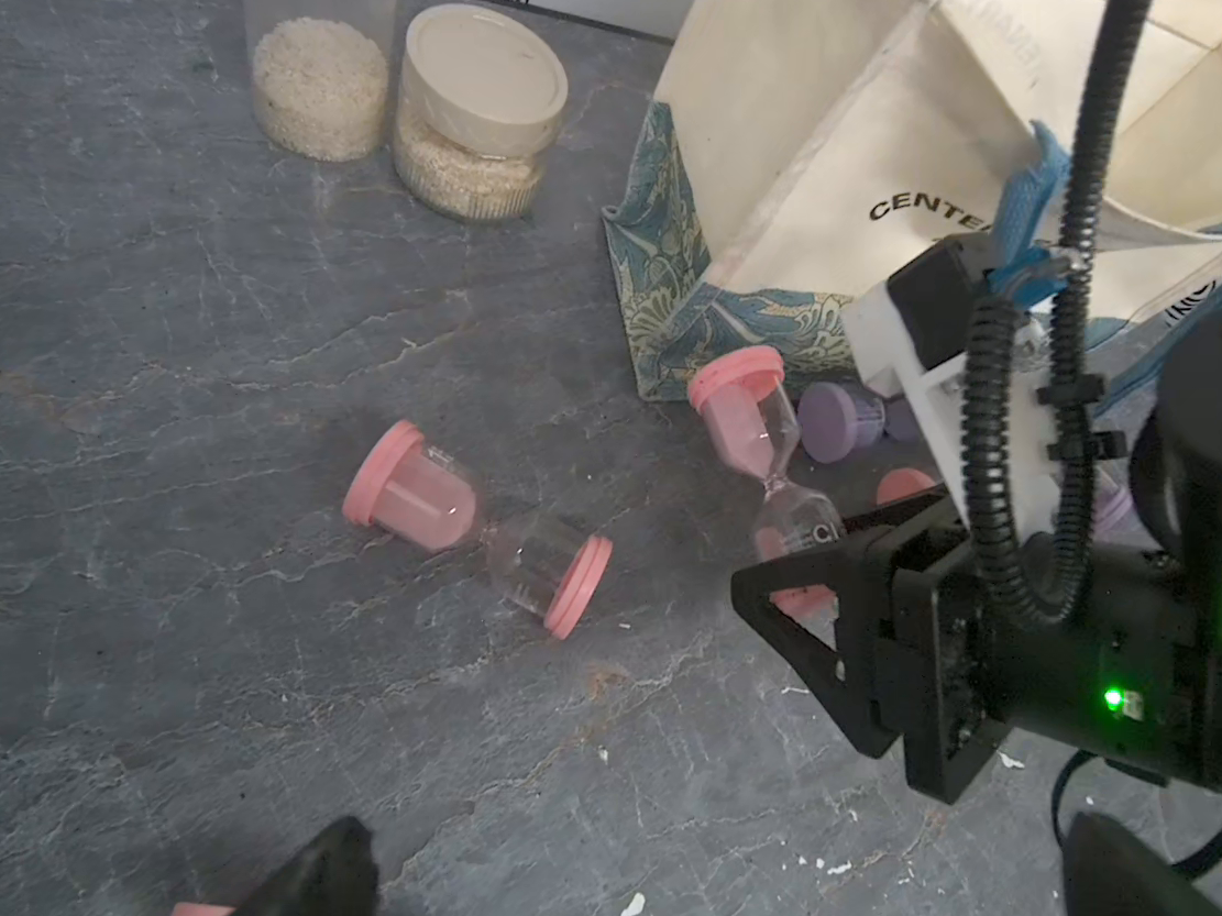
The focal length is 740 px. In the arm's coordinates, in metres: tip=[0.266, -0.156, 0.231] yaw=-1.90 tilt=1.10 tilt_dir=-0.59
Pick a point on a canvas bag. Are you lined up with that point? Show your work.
Canvas bag: pixel (881, 42)
Going straight down, the gripper lands at: (441, 897)
Error right in the image ≈ 0.069 m
Error up in the image ≈ 0.231 m
Image right, in the arm's axes = (cos(yaw), sin(yaw)) = (cos(-1.90), sin(-1.90)) = (-0.323, -0.946)
Image up, in the arm's axes = (-sin(yaw), cos(yaw)) = (0.946, -0.323)
Move = error right × image right + error up × image up = 0.069 × (-0.323, -0.946) + 0.231 × (0.946, -0.323) = (0.196, -0.140) m
Target = tip + move = (0.266, -0.156) + (0.196, -0.140) = (0.462, -0.296) m
Length of the move = √(0.196² + (-0.140)²) = 0.241 m
Lined up (within 0.02 m)? 0.241 ≥ 0.02, so no
